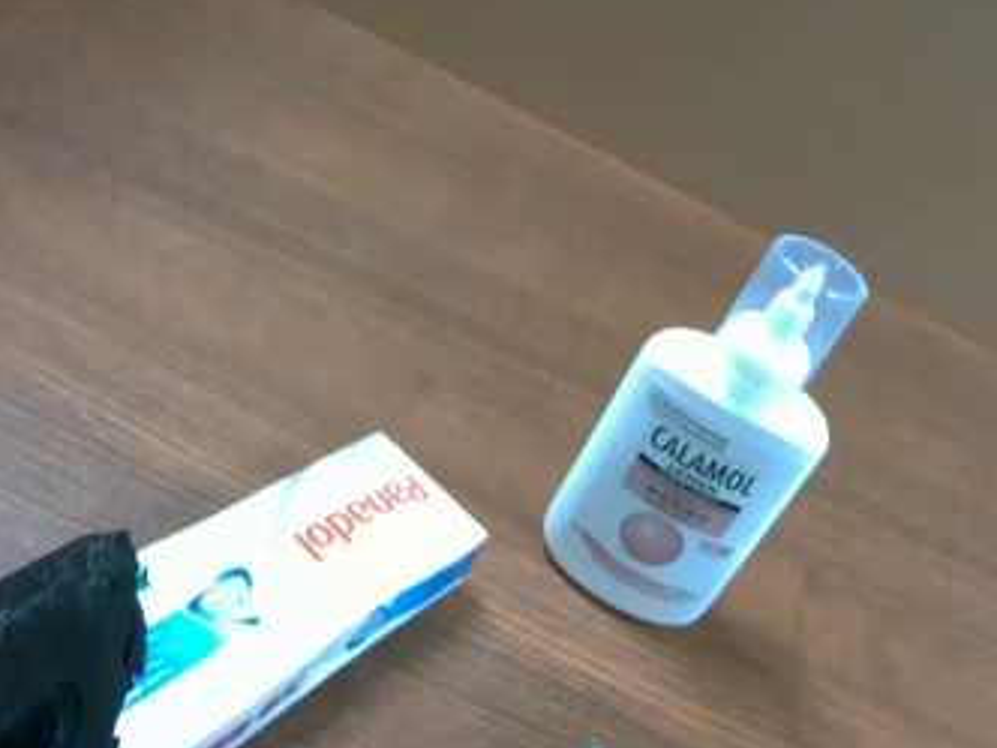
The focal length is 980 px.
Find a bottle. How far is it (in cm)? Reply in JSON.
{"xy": [704, 470], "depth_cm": 28.9}
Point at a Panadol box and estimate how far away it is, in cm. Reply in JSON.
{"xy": [301, 563], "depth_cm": 25.2}
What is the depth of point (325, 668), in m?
0.249
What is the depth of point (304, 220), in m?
0.431
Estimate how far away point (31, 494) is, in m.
0.268
